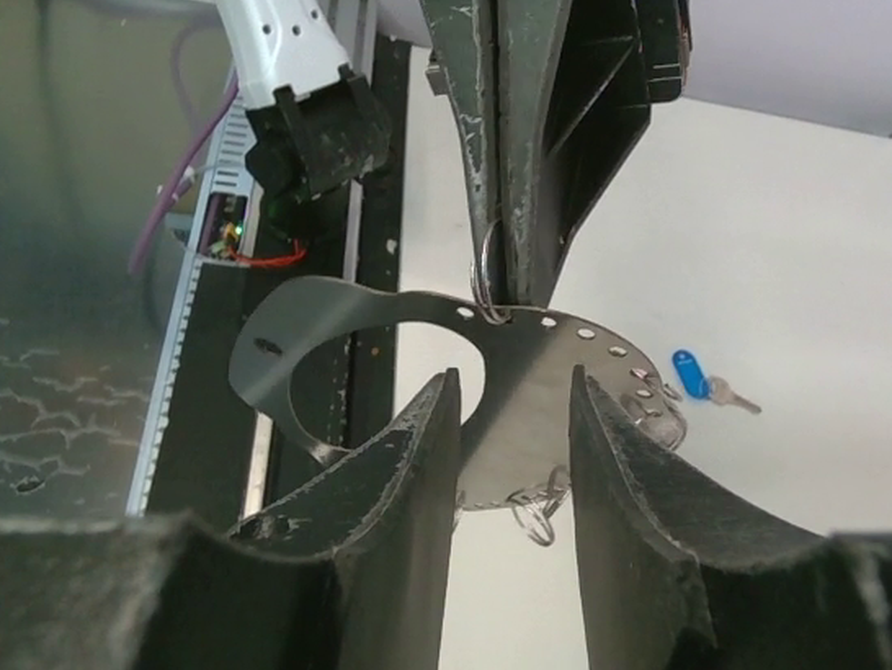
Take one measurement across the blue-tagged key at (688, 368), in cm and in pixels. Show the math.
Actual size ≈ 4.7 cm
Edge pixels: (679, 350), (703, 400)
Apparent size = √((703 - 679)² + (400 - 350)²) = 55 px
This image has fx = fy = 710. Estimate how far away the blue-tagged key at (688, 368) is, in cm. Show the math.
Depth = focal length × actual size / apparent size = 710 × 4.7 / 55 = 60.7 cm
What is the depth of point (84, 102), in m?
0.588
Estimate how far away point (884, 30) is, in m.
0.823
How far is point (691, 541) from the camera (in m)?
0.069
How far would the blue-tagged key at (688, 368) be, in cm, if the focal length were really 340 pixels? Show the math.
Depth = focal length × actual size / apparent size = 340 × 4.7 / 55 = 29.1 cm
